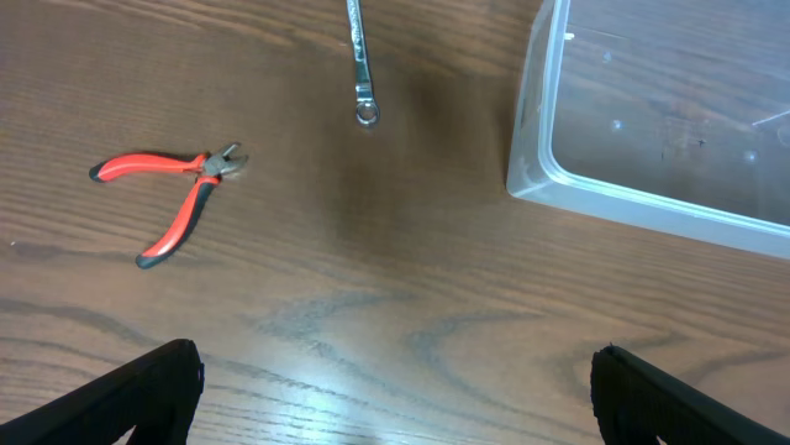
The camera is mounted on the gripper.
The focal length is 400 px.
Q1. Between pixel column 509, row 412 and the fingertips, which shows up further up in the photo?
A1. the fingertips

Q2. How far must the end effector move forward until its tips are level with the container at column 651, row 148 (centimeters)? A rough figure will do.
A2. approximately 25 cm

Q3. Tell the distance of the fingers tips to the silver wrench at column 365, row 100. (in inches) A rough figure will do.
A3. approximately 10 in

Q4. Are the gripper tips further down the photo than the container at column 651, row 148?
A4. yes

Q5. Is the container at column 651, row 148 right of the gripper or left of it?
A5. right

